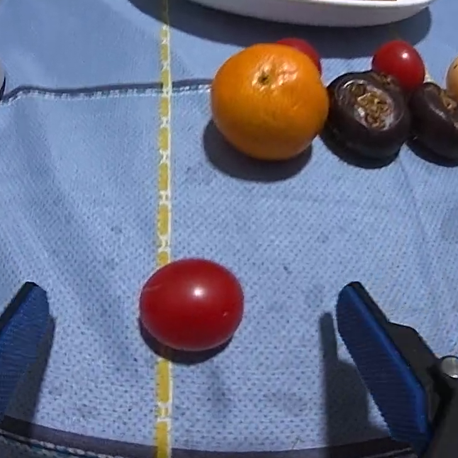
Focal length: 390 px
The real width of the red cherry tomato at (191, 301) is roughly 3.1 centimetres.
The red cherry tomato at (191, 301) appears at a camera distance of 10.5 centimetres.
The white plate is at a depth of 19.1 centimetres.
